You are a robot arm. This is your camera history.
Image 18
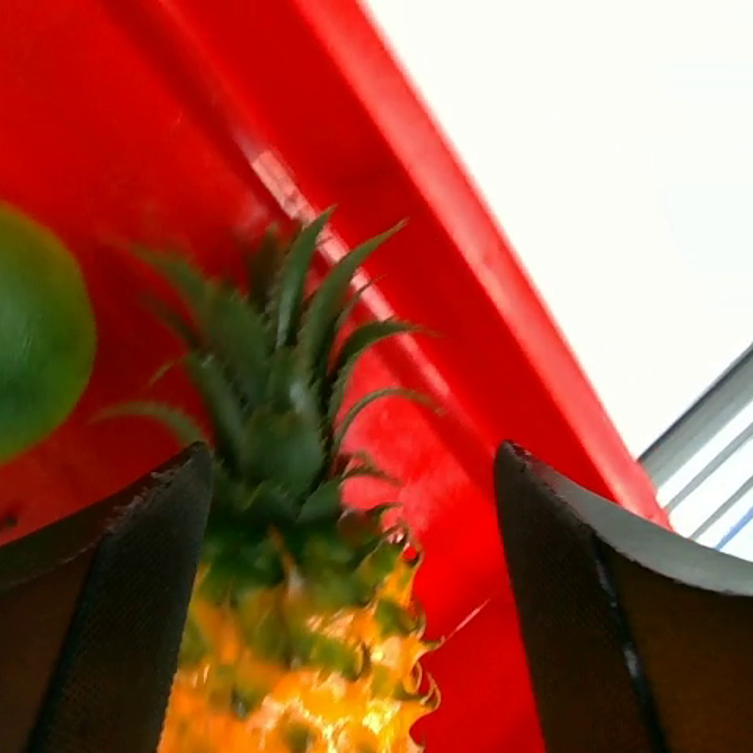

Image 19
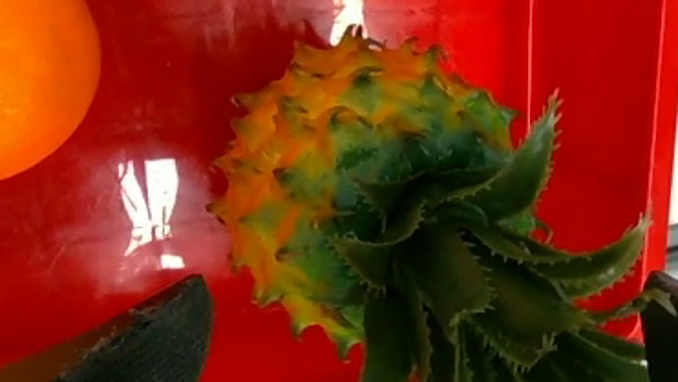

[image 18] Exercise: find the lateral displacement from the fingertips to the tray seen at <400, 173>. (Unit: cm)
Right 1.3 cm
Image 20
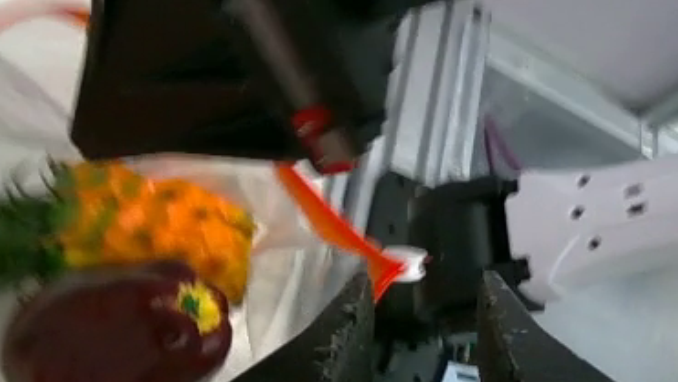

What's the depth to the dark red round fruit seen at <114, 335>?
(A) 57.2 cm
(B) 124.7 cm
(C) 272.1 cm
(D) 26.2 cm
D
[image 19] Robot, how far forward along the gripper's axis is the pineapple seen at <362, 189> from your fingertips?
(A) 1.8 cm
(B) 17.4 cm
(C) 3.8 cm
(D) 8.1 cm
A
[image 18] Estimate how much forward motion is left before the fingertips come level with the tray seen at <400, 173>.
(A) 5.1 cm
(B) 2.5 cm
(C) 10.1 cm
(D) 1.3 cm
A
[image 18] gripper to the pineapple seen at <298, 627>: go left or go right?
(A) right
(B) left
B
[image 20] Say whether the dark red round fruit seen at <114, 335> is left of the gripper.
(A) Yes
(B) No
A
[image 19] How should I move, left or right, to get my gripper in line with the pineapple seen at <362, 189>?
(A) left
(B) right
A
